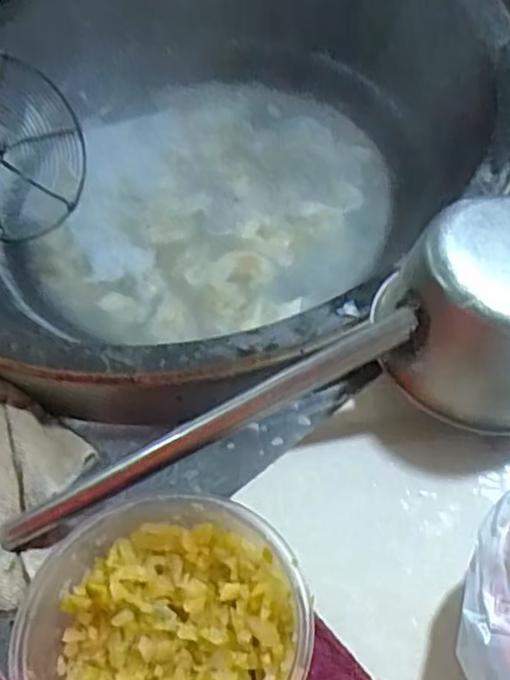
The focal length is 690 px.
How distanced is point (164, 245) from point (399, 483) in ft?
1.429

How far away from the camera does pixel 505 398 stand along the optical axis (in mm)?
441

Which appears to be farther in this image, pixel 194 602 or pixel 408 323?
pixel 408 323

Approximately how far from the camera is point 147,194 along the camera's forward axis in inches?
33.04

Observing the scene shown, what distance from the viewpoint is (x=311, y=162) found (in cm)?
83.9

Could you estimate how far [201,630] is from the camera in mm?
367

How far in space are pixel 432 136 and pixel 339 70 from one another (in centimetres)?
13.4

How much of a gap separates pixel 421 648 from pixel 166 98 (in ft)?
2.374

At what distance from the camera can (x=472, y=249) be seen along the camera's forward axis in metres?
0.441

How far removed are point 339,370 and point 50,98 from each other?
38.6cm

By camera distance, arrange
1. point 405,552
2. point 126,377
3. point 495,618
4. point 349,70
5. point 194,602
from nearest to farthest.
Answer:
point 495,618
point 194,602
point 405,552
point 126,377
point 349,70

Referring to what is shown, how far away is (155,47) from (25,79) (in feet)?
0.879

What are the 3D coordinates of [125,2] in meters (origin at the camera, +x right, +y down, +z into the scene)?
(-0.139, -0.368, 0.888)

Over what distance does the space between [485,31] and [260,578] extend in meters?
0.582

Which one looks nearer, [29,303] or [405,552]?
[405,552]

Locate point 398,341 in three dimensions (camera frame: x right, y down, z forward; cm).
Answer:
(9.5, 0.3, 45.1)

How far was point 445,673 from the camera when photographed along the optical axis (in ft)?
1.359

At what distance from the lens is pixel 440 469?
1.553ft

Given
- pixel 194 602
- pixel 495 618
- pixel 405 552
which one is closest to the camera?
pixel 495 618

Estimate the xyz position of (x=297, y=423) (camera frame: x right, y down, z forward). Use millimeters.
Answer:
(36, 72, 577)

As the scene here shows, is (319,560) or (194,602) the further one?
(319,560)

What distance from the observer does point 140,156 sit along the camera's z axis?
0.869 meters

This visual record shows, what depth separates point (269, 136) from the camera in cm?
86.8
